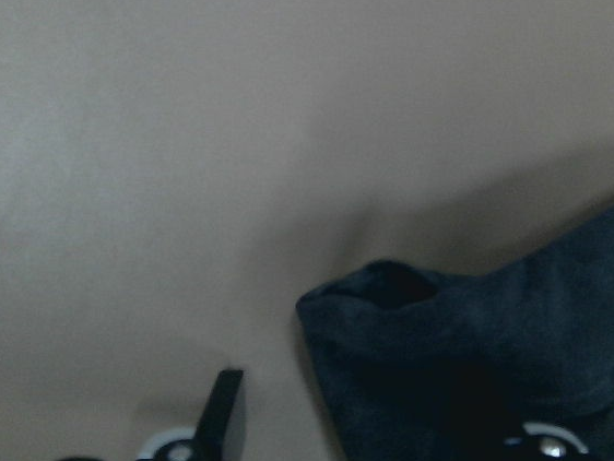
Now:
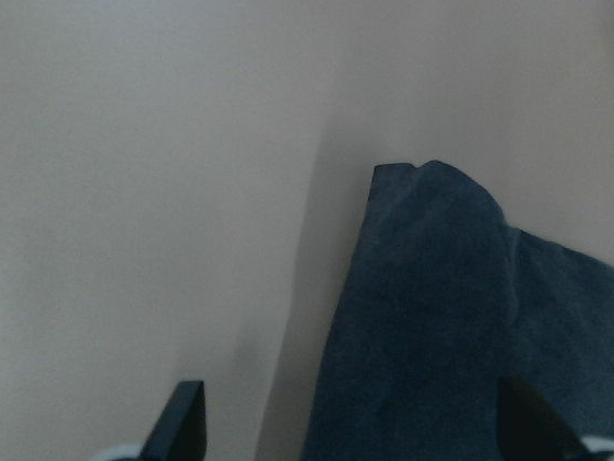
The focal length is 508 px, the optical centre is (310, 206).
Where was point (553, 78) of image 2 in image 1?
out of view
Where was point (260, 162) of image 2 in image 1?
out of view
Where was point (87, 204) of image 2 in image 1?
out of view
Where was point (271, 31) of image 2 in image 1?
out of view
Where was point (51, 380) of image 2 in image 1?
out of view
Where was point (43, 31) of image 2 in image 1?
out of view
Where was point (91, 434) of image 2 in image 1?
out of view
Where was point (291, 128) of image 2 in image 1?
out of view
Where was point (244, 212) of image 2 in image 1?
out of view
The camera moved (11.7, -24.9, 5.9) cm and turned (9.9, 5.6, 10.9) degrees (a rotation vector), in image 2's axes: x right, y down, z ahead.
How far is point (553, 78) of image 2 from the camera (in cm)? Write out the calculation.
Same point in image 1: out of view, so can't triangulate
Depth ≈ 29.2 cm
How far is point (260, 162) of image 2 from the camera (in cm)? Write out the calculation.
Same point in image 1: out of view, so can't triangulate
Depth ≈ 22.9 cm
